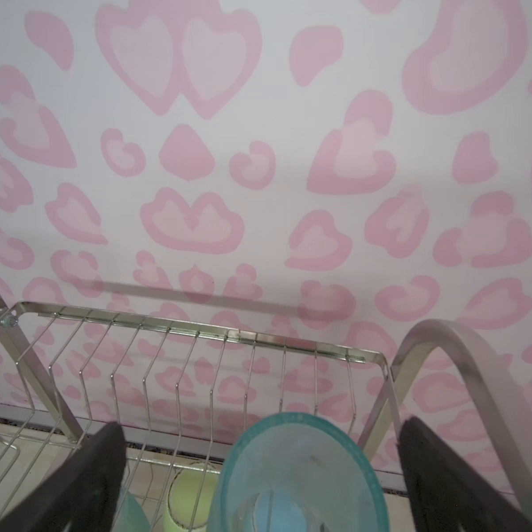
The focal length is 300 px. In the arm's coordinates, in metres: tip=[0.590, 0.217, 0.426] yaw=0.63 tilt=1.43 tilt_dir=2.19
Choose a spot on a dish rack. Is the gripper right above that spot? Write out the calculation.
Dish rack: pixel (526, 446)
Where the gripper would land: (254, 472)
Error right in the image ~ 0.089 m
Error up in the image ~ -0.002 m
Image right, in the arm's axes = (cos(yaw), sin(yaw)) = (cos(0.63), sin(0.63)) = (0.808, 0.589)
Image up, in the arm's axes = (-sin(yaw), cos(yaw)) = (-0.589, 0.808)
Move = error right * image right + error up * image up = 0.089 * (0.808, 0.589) + (-0.002) * (-0.589, 0.808) = (0.073, 0.051) m
Target = tip + move = (0.590, 0.217) + (0.073, 0.051) = (0.663, 0.268) m
Distance to move = sqrt(0.073**2 + 0.051**2) = 0.089 m
Lined up (within 0.02 m)? 0.089 >= 0.02, so no
